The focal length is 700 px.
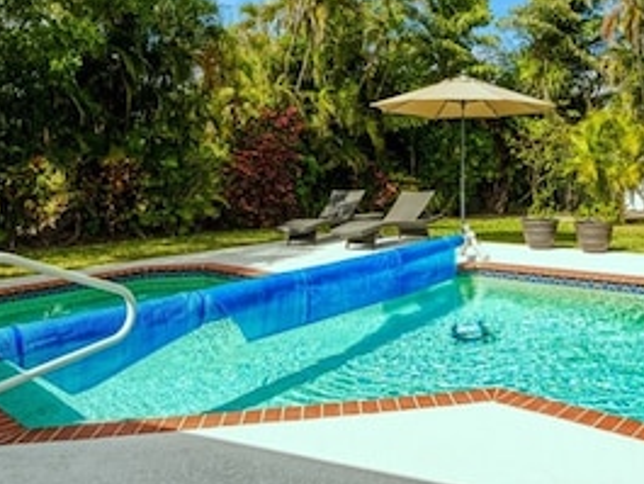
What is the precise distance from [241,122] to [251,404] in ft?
36.1

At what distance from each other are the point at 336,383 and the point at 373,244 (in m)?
6.31

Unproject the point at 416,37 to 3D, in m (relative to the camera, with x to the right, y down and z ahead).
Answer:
(2.78, -5.91, 19.49)

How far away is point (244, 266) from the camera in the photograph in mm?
10711

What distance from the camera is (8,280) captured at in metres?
10.1

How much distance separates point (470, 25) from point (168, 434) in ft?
59.0

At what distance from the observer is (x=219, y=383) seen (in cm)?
636

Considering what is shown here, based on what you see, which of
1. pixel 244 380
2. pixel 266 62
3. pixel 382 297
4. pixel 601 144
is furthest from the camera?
pixel 266 62

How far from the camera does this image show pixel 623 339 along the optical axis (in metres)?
6.70

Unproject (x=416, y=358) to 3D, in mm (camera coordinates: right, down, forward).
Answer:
(931, 1066, 6692)

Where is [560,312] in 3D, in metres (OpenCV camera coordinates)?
(2.80, 0.81, 7.98)

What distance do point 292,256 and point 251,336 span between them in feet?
14.8

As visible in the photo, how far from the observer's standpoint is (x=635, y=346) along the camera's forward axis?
6447mm

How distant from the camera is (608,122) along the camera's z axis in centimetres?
1294

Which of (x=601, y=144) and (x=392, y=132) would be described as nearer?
(x=601, y=144)

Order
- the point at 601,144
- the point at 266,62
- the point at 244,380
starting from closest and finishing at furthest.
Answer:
the point at 244,380 < the point at 601,144 < the point at 266,62

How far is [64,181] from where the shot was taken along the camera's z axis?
13.8 metres

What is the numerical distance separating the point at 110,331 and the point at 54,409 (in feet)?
2.41

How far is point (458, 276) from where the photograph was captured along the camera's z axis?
10337 millimetres

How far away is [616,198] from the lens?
1305cm

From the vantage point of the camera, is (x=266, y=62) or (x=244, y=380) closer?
(x=244, y=380)

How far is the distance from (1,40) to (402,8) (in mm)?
10989

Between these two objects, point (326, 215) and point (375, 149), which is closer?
point (326, 215)
